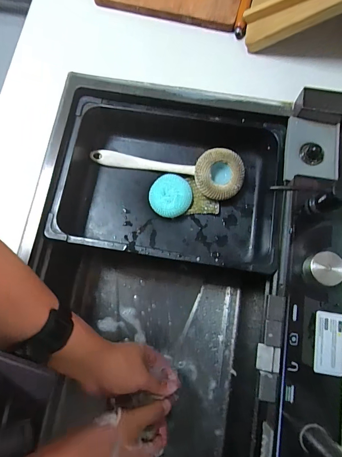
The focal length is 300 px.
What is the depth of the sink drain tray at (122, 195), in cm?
51.8
